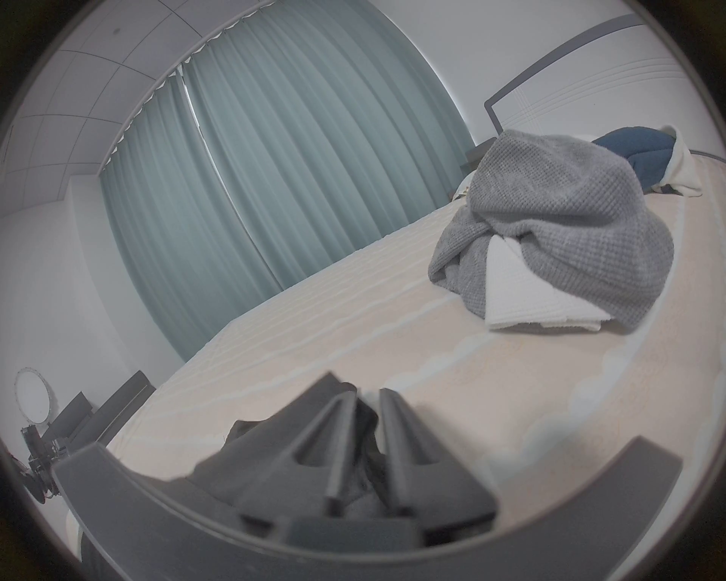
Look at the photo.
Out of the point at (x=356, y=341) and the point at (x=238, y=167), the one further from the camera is the point at (x=238, y=167).
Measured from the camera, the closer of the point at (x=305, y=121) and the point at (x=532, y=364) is the point at (x=532, y=364).
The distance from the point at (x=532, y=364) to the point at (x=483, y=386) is three centimetres.
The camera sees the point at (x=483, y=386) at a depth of nine centimetres.
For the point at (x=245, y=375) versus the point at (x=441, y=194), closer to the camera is the point at (x=245, y=375).
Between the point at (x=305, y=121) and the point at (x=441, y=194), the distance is one hundred six centimetres.
